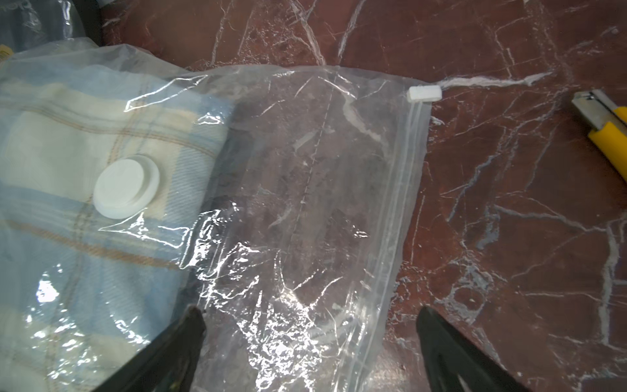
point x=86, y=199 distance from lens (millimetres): 187
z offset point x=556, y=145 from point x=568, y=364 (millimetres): 27
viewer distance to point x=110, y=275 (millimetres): 178
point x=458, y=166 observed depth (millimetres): 206
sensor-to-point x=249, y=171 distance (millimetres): 260
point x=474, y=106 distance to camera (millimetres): 212
